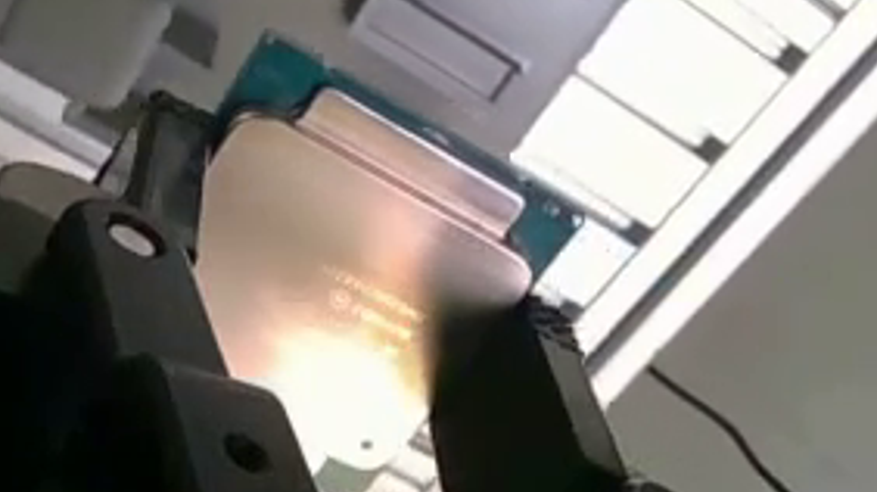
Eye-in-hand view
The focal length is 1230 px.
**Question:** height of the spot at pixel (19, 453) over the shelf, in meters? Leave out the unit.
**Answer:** 0.304

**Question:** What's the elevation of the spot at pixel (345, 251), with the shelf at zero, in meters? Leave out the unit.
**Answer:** 0.261

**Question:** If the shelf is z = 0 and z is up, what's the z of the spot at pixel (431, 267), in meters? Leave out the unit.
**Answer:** 0.261

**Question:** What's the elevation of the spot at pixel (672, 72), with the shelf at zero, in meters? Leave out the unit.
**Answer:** 0.000

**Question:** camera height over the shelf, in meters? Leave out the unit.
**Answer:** 0.384

